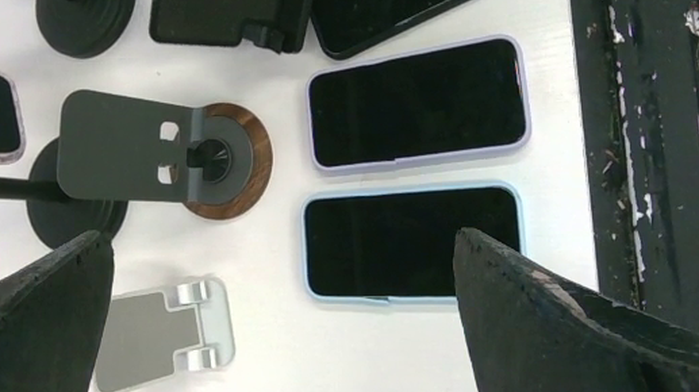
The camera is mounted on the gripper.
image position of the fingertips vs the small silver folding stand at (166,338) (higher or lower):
higher
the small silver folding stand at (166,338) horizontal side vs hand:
left
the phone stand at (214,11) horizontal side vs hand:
left
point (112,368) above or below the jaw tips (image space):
below
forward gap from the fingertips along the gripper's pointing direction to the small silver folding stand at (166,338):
9.5 centimeters
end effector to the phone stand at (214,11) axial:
24.1 centimeters
